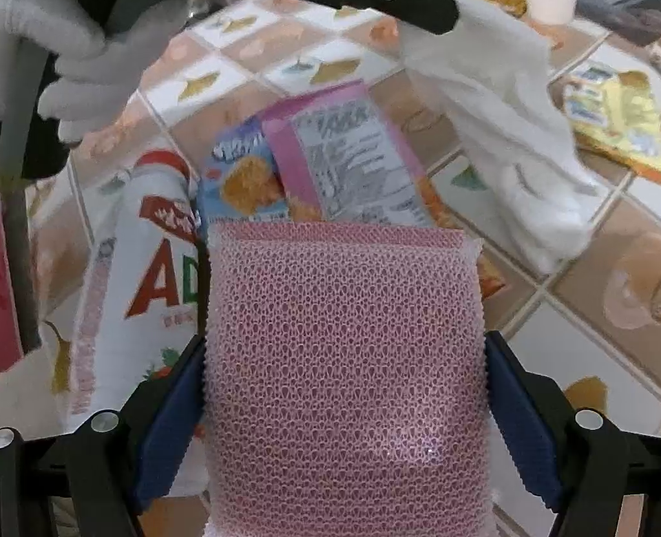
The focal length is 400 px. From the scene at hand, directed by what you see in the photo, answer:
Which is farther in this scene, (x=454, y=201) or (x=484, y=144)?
(x=454, y=201)

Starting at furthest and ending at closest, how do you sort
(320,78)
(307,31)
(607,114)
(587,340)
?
(307,31)
(320,78)
(607,114)
(587,340)

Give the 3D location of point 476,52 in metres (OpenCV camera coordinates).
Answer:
(0.065, -0.096, 0.150)

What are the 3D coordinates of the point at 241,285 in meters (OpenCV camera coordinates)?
(-0.024, 0.005, 0.107)

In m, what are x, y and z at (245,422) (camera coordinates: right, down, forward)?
(-0.022, 0.039, 0.095)

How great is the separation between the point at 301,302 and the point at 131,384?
8.0cm

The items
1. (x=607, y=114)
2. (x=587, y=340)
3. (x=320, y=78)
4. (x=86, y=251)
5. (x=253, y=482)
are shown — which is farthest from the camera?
(x=320, y=78)

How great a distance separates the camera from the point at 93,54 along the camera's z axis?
0.114 m

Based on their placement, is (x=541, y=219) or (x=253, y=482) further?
(x=541, y=219)

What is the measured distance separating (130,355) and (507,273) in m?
0.178

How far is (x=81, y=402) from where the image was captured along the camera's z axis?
0.125 meters

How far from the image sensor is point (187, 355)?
0.324 feet

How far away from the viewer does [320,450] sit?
0.305ft

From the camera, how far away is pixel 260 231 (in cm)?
11.2

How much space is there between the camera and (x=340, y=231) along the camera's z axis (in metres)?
0.112

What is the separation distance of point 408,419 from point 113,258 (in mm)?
145

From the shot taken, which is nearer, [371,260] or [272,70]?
[371,260]

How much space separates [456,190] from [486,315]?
0.262 ft

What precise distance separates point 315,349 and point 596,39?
41.4 cm

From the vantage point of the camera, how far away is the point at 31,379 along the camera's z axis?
21.4cm

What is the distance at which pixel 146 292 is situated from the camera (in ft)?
0.518

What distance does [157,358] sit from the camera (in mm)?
144

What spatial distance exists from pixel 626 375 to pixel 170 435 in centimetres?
18.9
